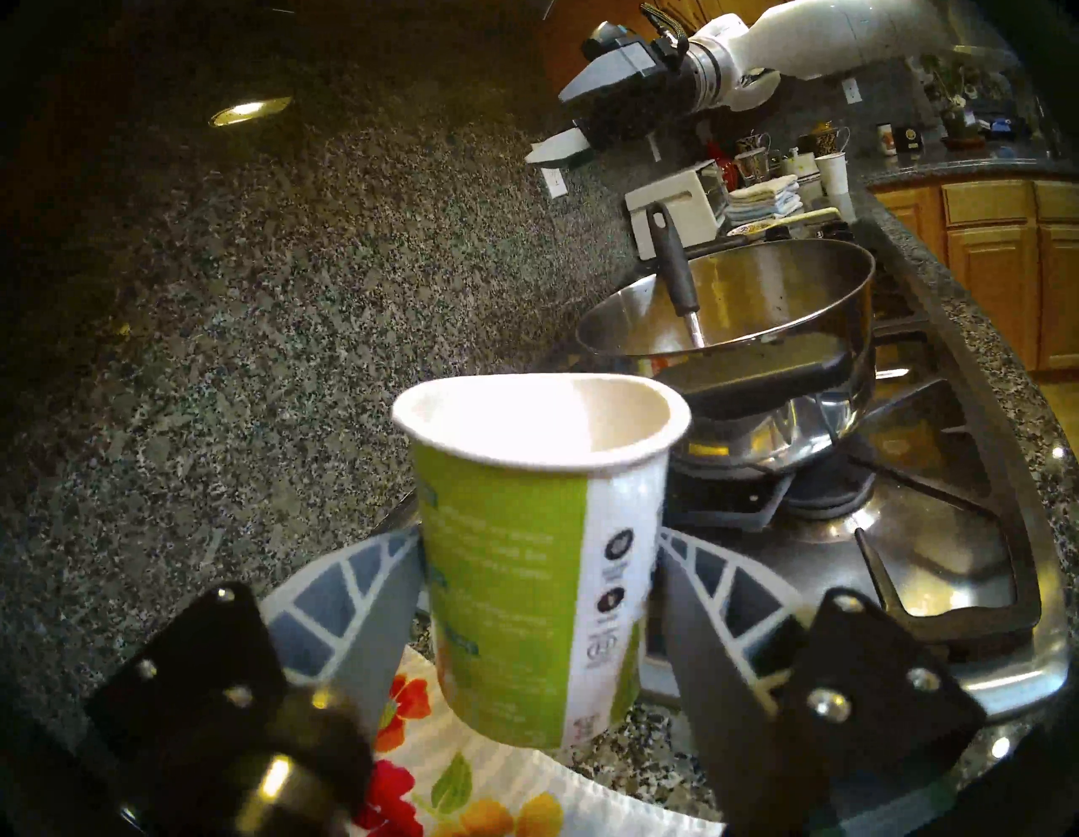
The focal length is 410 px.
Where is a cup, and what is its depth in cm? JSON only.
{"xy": [524, 555], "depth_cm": 8.1}
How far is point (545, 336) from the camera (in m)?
0.748
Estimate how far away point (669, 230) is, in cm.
35.4
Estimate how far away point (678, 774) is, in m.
0.160
